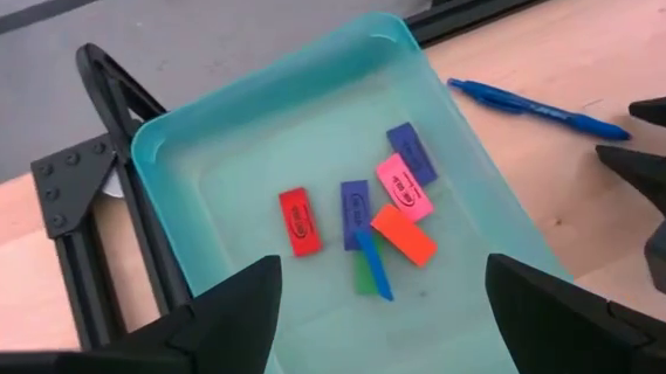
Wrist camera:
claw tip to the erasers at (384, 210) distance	15.4 cm.
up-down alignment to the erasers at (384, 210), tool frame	Down by 3.6 cm.
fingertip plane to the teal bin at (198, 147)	18.8 cm.
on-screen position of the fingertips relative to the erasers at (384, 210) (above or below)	Below.
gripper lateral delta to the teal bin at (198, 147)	Left by 12.7 cm.
